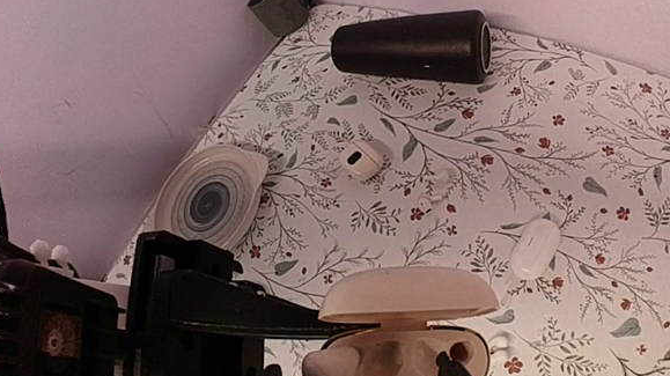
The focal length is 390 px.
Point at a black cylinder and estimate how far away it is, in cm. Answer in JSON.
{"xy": [441, 46], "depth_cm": 45.7}
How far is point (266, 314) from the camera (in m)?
0.129
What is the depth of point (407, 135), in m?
0.499
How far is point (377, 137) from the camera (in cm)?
51.3
